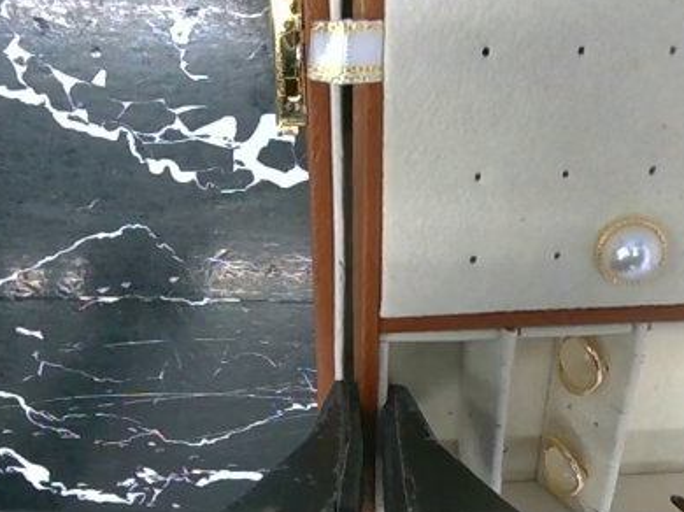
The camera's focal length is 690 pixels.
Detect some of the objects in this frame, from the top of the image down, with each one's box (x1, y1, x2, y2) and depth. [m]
1. pearl earring: [595, 217, 668, 284], 0.114 m
2. gold ring: [540, 435, 588, 498], 0.150 m

